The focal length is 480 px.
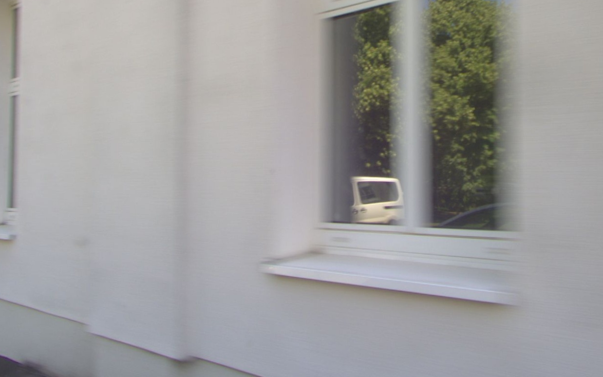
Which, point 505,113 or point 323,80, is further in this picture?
point 505,113

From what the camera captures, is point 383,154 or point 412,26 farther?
point 383,154

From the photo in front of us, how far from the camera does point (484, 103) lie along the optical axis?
634 centimetres

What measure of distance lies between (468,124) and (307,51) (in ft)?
14.7

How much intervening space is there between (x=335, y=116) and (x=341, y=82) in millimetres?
282

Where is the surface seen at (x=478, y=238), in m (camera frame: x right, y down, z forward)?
(2.41, 0.65, 6.39)

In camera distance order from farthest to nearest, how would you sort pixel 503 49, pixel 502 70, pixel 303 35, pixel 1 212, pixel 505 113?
pixel 502 70 > pixel 505 113 > pixel 503 49 > pixel 1 212 > pixel 303 35

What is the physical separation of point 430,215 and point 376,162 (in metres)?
4.78

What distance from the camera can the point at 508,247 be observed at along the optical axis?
4.54m

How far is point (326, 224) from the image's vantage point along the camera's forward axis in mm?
2676

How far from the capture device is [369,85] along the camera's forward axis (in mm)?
6903

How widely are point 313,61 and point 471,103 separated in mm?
4446

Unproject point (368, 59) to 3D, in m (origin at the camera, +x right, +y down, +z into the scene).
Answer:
(0.91, -1.67, 6.35)

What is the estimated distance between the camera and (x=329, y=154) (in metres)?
2.69

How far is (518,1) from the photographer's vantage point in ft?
6.30

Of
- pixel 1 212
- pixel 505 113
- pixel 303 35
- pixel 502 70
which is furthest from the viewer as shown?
pixel 502 70

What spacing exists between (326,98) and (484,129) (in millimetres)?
4344

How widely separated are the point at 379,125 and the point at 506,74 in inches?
75.2

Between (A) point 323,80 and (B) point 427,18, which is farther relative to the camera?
(A) point 323,80

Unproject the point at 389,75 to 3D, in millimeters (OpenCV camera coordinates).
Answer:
(1381, -1682, 7324)

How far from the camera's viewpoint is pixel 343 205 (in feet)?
9.88

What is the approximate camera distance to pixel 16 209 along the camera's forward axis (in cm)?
497

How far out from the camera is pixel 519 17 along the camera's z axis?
194 centimetres
